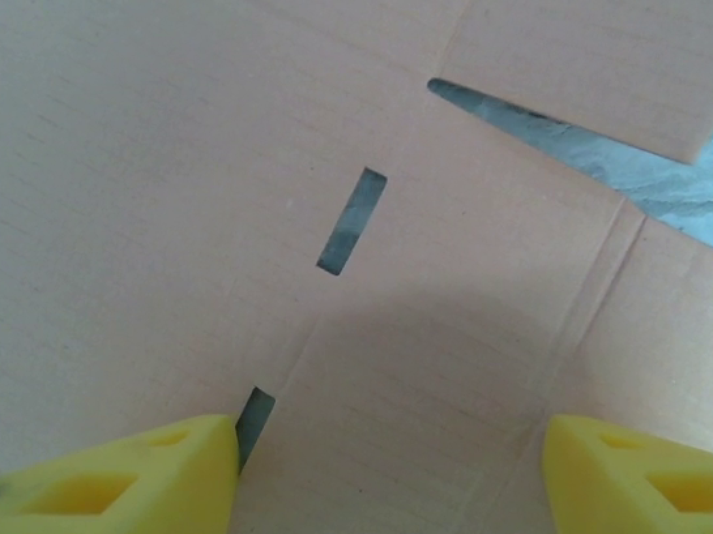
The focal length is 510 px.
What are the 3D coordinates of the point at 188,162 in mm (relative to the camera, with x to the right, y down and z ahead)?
(-33, -20, 101)

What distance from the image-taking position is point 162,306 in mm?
102

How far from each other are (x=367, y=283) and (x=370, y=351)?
0.042ft

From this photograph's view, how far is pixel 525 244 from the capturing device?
9.3 cm

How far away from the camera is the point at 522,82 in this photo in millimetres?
92

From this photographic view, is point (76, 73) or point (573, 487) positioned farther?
point (76, 73)

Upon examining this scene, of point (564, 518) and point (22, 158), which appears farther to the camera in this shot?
point (22, 158)

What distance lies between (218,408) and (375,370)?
1.23 inches

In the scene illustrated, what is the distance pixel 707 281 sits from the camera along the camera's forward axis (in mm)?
89

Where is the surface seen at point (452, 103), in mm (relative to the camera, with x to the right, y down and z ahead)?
(18, -31, 95)

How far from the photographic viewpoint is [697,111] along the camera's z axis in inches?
3.43

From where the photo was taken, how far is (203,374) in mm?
101

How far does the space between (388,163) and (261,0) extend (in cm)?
4.1

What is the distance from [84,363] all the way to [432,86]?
3.42 inches

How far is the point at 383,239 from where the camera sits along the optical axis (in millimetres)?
96

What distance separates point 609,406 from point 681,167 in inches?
1.81

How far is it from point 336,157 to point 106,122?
47 mm

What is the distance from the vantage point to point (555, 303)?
0.304 feet

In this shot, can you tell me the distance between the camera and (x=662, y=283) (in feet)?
0.298

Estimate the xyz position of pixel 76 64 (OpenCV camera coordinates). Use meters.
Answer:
(-0.056, -0.041, 0.104)
